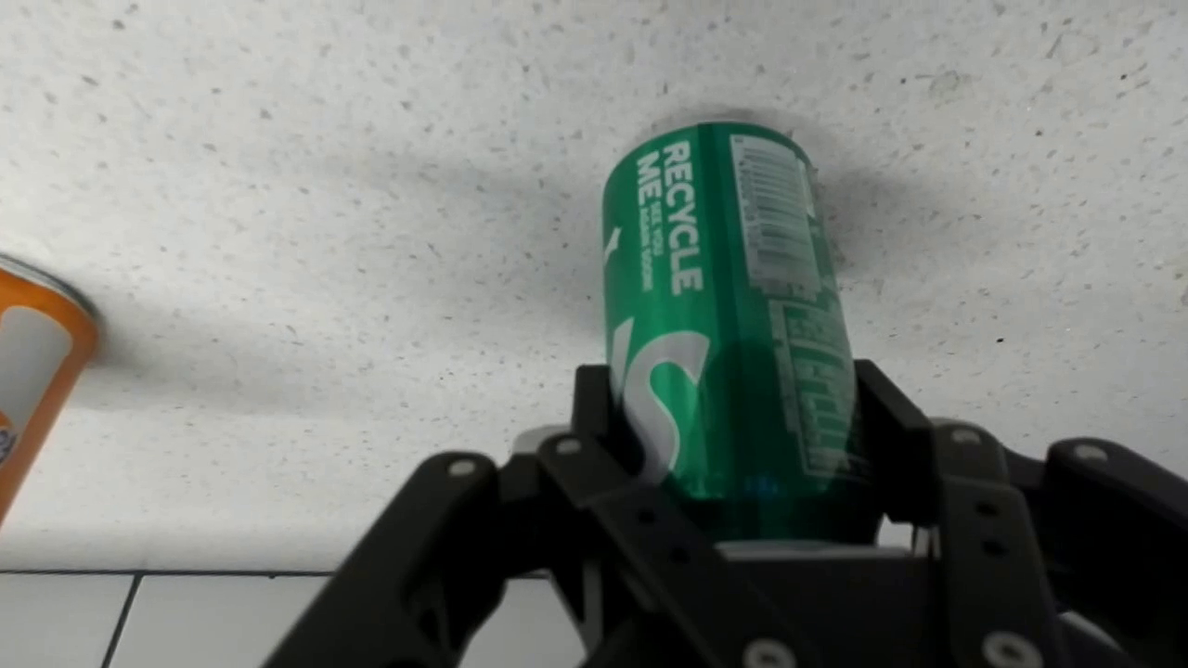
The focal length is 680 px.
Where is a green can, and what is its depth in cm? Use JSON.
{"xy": [716, 260], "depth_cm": 14.6}
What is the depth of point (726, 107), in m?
0.17
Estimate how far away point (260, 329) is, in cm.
24.1
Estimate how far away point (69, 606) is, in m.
0.42
